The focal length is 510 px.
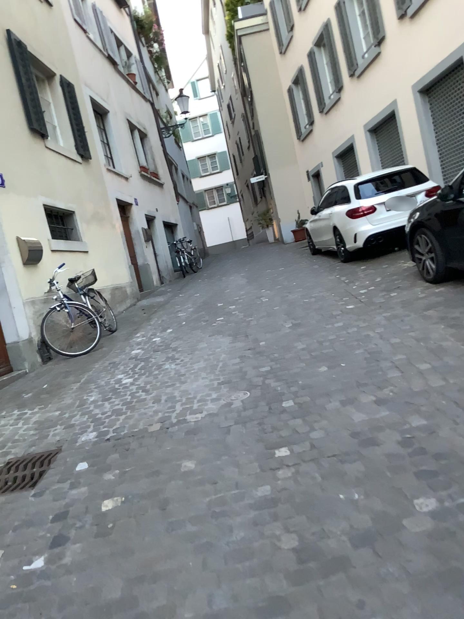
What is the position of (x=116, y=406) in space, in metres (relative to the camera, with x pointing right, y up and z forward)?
(-0.87, -0.79, 3.90)

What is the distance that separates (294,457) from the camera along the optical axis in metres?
2.60

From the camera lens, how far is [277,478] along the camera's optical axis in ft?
7.99

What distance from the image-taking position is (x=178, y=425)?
330cm

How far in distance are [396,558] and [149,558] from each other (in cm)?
96

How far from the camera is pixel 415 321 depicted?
434cm

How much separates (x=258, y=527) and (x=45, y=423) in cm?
231

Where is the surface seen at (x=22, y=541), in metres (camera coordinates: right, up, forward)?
(-0.98, -1.12, 2.39)

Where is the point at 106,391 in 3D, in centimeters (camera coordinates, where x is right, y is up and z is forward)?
(-104, -75, 429)

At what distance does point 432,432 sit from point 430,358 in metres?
1.07

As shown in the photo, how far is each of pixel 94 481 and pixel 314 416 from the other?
1.29 meters

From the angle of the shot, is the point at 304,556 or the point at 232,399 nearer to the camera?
the point at 304,556

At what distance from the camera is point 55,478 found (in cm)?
294

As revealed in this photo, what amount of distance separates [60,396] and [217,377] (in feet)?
4.63

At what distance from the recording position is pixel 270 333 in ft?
16.4

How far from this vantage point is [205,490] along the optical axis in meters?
2.47

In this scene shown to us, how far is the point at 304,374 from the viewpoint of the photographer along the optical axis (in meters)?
3.70

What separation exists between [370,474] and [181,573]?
3.01ft

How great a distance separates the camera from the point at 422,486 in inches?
83.1
